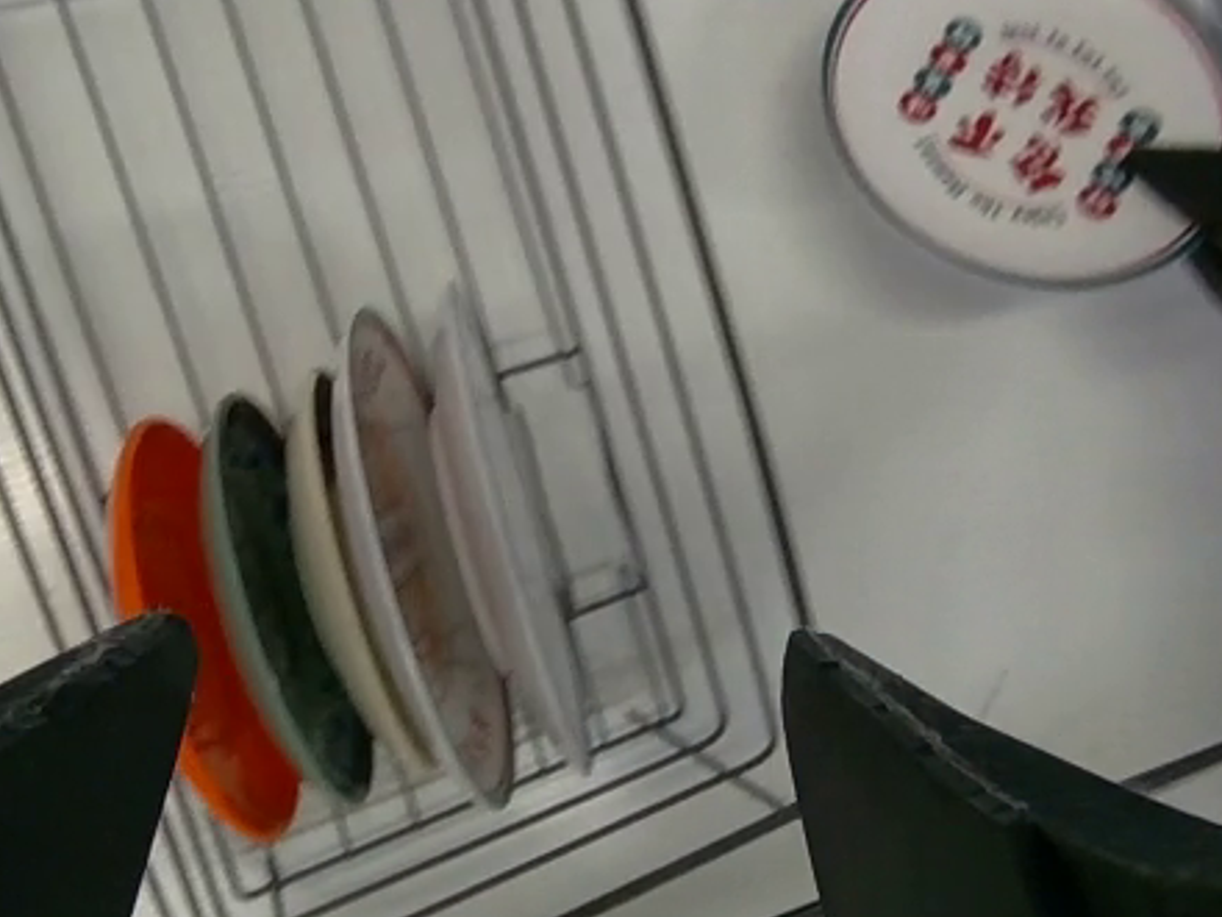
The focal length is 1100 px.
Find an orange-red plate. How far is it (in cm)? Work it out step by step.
Position in the image: (231, 757)
Edges: (130, 431), (250, 839)
Apparent size = √((250 − 130)² + (839 − 431)²) = 425 px
Actual size ≈ 13.4 cm
Depth = focal length × actual size ÷ apparent size = 1100 × 13.4 ÷ 425 = 34.7 cm
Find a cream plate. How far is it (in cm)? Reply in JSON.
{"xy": [1003, 62], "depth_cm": 48.9}
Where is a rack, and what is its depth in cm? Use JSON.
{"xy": [195, 104], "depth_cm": 43.6}
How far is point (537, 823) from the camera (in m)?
0.498
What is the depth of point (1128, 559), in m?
0.608
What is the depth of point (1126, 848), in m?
0.072
